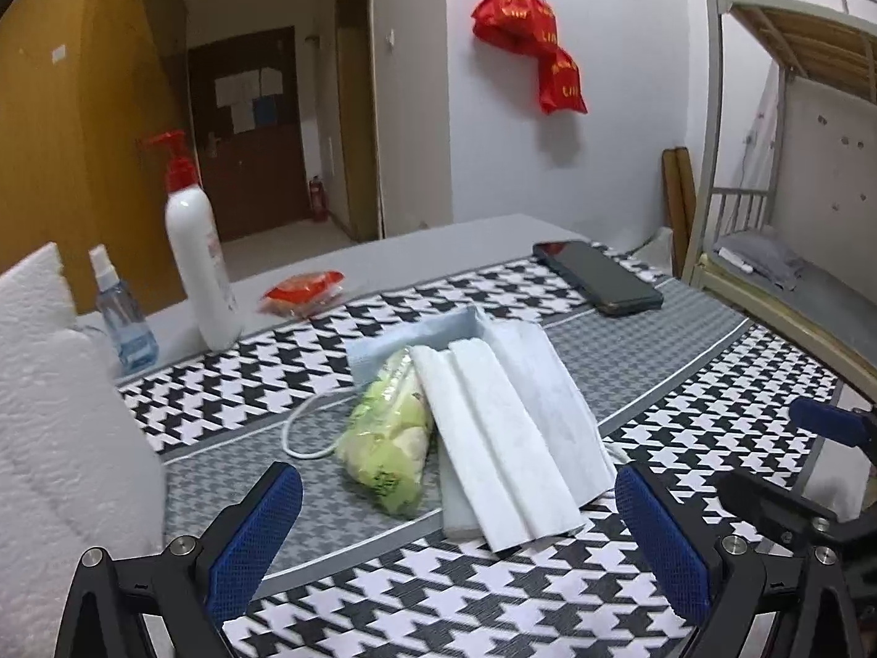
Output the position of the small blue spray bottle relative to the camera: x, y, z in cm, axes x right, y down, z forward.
(-31.7, -1.3, 27.3)

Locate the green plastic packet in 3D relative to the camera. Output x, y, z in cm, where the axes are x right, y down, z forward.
(-3.4, 4.1, 17.4)

